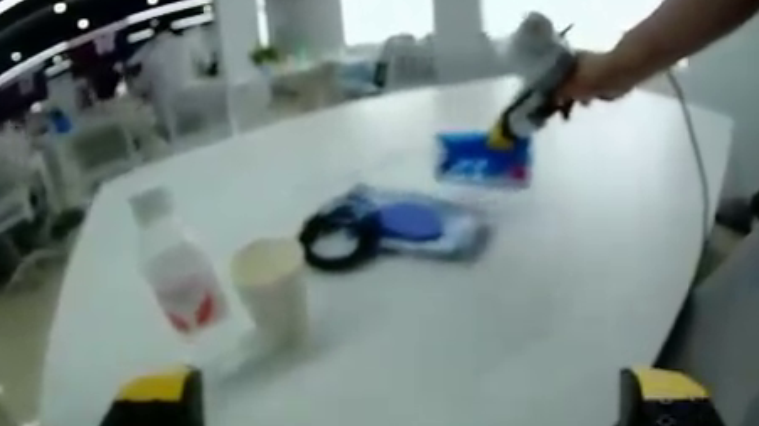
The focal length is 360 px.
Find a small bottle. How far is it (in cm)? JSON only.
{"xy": [177, 268], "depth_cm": 21.9}
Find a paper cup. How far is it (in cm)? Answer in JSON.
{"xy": [266, 268], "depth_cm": 29.0}
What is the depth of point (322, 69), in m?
3.104
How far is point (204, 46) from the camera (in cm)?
464.5
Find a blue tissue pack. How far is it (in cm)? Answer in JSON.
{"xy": [468, 159], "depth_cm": 47.9}
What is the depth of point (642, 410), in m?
0.071
